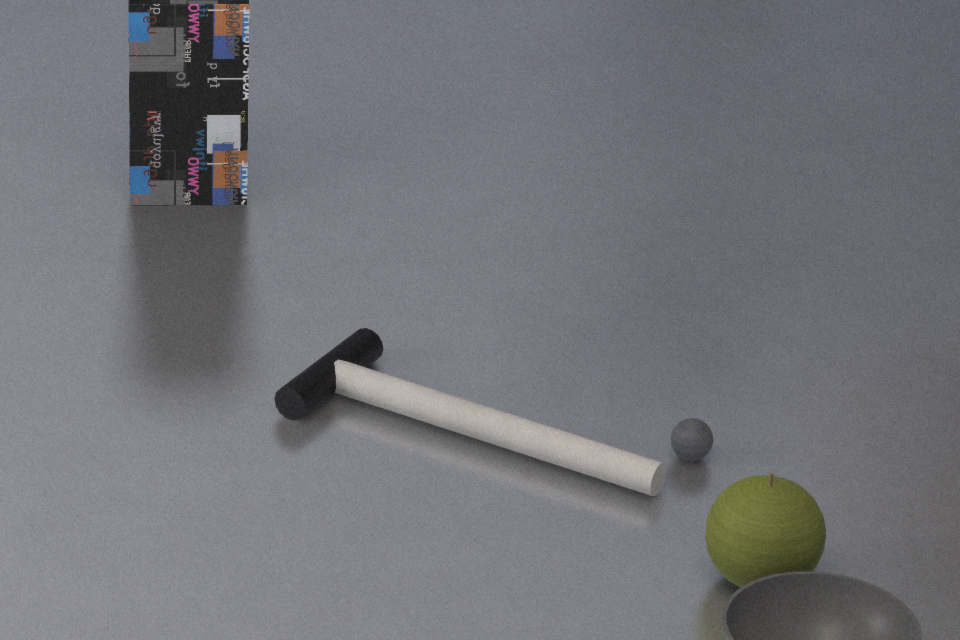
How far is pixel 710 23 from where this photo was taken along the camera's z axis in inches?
120.33

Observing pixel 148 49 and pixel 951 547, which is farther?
pixel 148 49

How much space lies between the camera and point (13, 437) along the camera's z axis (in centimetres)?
232.0

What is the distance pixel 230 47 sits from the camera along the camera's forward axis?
260.0 cm

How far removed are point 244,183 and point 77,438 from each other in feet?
1.318

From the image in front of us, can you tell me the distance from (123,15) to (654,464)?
946 mm

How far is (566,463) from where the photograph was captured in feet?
7.555

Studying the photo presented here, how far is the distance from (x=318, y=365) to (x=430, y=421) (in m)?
0.097

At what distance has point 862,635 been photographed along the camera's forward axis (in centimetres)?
211.8

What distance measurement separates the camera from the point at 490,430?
232.6 centimetres

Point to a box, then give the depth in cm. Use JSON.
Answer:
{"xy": [188, 102], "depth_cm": 261.9}

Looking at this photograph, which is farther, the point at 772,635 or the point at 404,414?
the point at 404,414

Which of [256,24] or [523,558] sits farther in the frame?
[256,24]

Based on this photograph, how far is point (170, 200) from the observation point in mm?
2659

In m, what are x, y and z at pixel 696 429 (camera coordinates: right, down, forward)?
(0.156, 0.079, 2.317)

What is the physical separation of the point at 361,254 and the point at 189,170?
0.167 meters

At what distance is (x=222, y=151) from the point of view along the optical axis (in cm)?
264.3

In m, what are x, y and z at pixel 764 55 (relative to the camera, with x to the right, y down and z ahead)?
(0.264, -0.246, 2.995)
